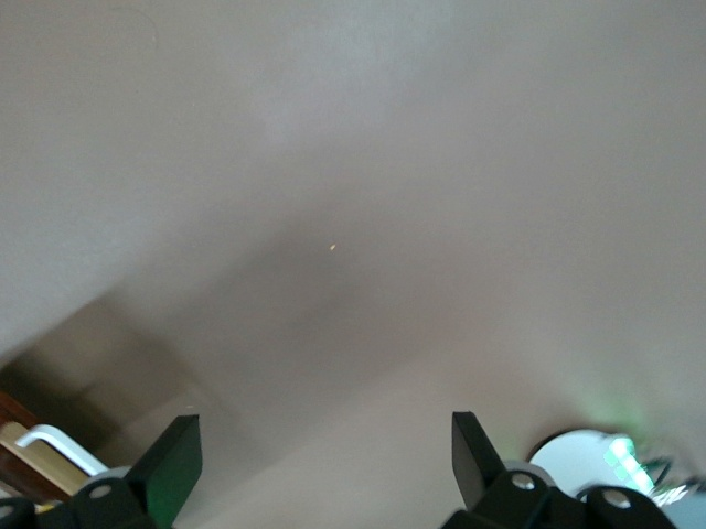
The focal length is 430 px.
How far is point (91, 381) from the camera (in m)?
0.594
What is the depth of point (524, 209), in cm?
53.7
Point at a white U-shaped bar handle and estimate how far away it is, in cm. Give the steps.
Pixel: (52, 435)
Opposite edges: (28, 433), (104, 465)
Span in pixels = sqrt((104 - 28)^2 + (465 - 433)^2) = 82 px
Real span: about 8.3 cm
Distance from the camera = focal length * real span / span in pixels = 430 * 8.3 / 82 = 43.5 cm
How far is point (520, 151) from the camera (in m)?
0.511
